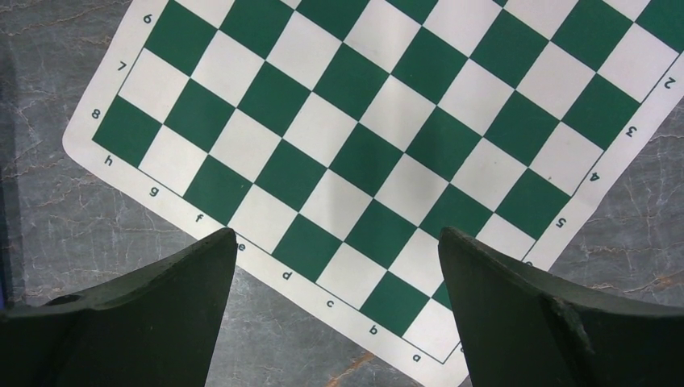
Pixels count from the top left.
Measured along the approach axis, the fingertips are short of the checkered board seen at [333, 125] by 4 inches.
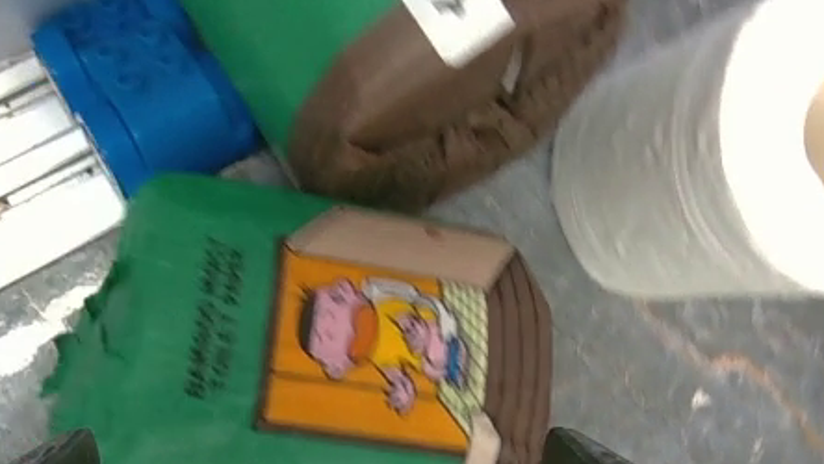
Measured along the approach axis, the fingertips are short of the roll seen at [767, 154] by 5 inches.
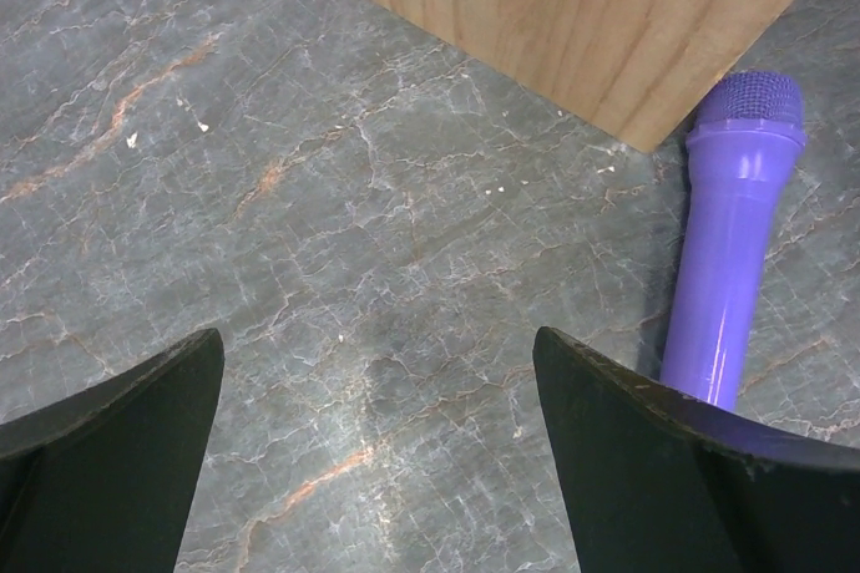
Measured along the approach axis, the fingertips are short of the purple toy microphone by 5 inches.
